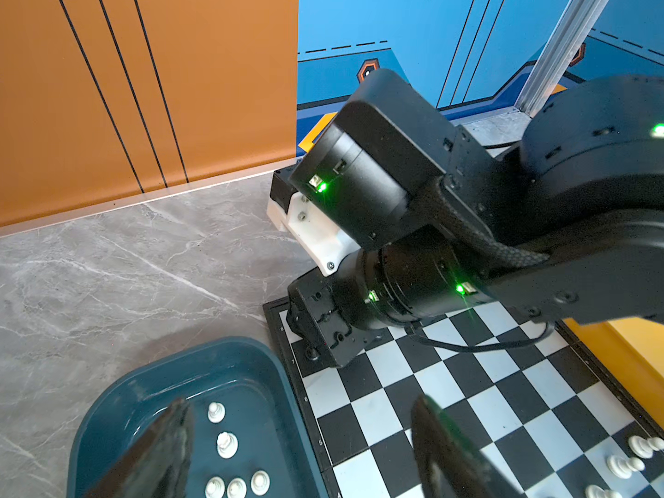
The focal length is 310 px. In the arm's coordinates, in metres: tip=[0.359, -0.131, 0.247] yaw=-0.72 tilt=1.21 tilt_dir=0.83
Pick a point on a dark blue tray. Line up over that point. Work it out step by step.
Dark blue tray: at (111, 425)
Where the gripper would land: (289, 496)
Gap right in the picture ≈ -0.151 m
Gap up in the picture ≈ 0.043 m
Picture right, in the arm's axes = (cos(yaw), sin(yaw)) = (cos(-0.72), sin(-0.72)) = (0.752, -0.659)
Picture up, in the arm's axes = (-sin(yaw), cos(yaw)) = (0.659, 0.752)
Move = gap right · picture right + gap up · picture up = -0.151 · (0.752, -0.659) + 0.043 · (0.659, 0.752) = (-0.085, 0.132) m
New position = tip + move = (0.359, -0.131) + (-0.085, 0.132) = (0.274, 0.001) m
Distance to move = √((-0.085)² + 0.132²) = 0.157 m
Already lined up (within 0.02 m)? 0.157 ≥ 0.02, so no
